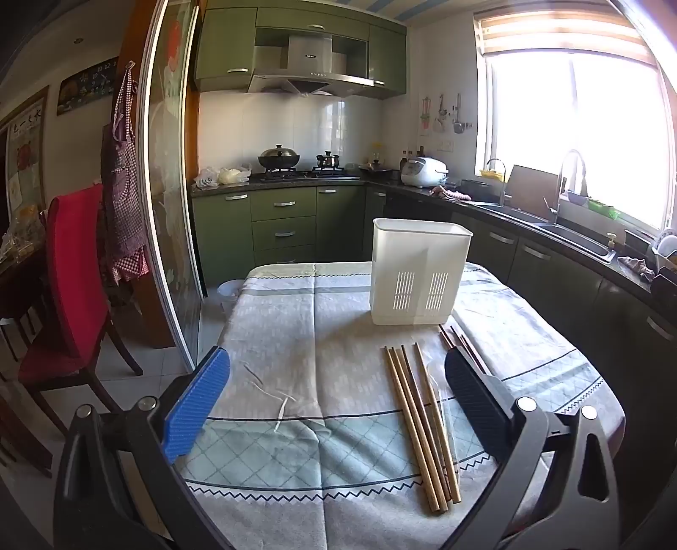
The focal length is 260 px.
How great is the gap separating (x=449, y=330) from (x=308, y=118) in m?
2.273

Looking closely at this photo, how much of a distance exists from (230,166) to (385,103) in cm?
161.8

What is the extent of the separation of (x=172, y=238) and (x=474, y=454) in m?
1.300

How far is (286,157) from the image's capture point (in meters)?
1.761

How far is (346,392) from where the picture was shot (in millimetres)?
288

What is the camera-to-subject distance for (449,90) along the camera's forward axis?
1.516 meters

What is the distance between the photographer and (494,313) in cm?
43.8

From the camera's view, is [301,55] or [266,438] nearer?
[266,438]

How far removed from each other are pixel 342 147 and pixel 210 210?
1386mm

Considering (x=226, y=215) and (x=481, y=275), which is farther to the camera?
(x=226, y=215)

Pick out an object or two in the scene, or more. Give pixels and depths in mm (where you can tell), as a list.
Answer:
- clothed table [295, 321]: 416 mm
- red chair [71, 288]
- white slotted utensil holder [418, 273]: 365 mm

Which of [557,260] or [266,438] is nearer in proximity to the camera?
[266,438]

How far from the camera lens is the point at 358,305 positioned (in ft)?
1.524

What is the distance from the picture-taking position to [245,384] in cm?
29.0

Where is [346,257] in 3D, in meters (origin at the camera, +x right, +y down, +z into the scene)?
(0.082, -0.164, 2.155)

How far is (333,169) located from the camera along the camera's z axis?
2.050 meters

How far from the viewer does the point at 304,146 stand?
2127mm

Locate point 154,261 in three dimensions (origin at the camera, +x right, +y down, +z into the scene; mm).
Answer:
(-630, -55, 740)
